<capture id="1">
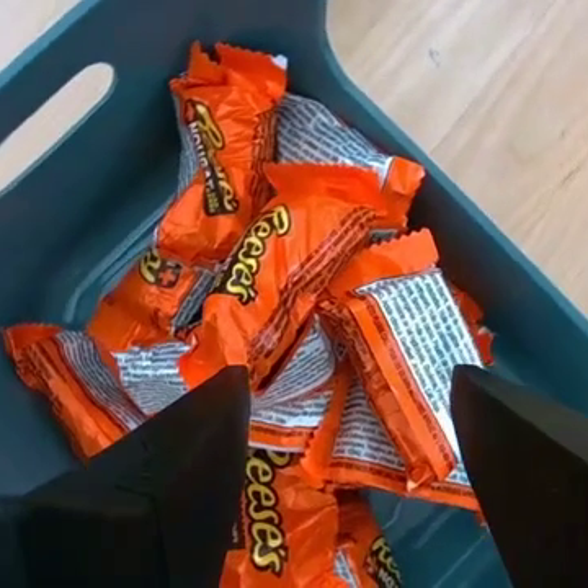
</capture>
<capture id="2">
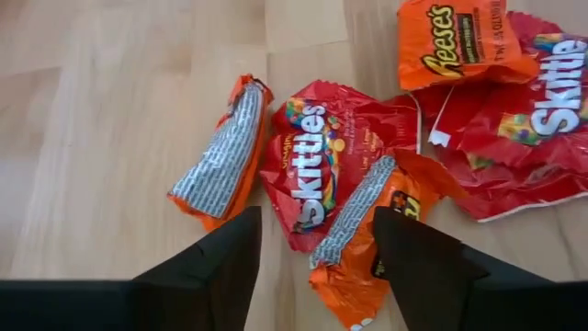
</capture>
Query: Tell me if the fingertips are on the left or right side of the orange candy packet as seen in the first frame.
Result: Left.
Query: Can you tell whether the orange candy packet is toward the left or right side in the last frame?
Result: Right.
